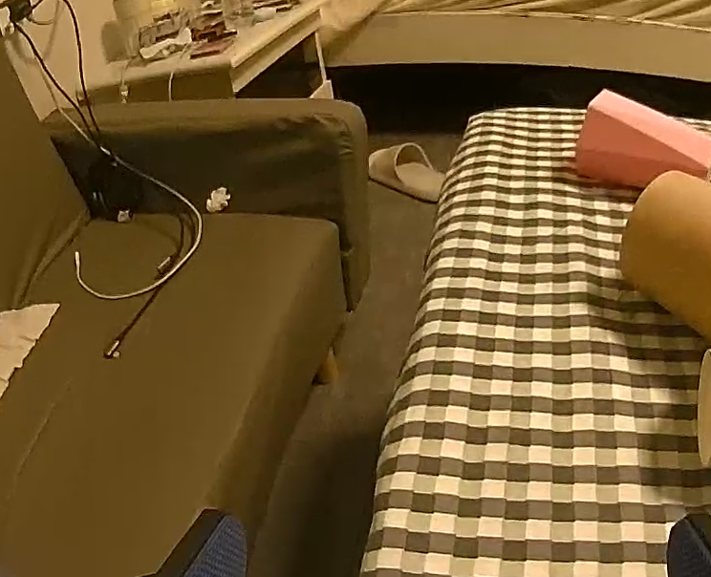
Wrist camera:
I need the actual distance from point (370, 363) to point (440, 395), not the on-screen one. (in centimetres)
72.9 centimetres.
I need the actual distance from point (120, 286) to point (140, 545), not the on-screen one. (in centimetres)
39.0 centimetres.
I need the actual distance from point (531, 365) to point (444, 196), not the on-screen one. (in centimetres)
18.2 centimetres.
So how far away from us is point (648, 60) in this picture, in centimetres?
120.7 centimetres.
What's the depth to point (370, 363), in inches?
39.6 inches.
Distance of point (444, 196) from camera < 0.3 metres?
No.
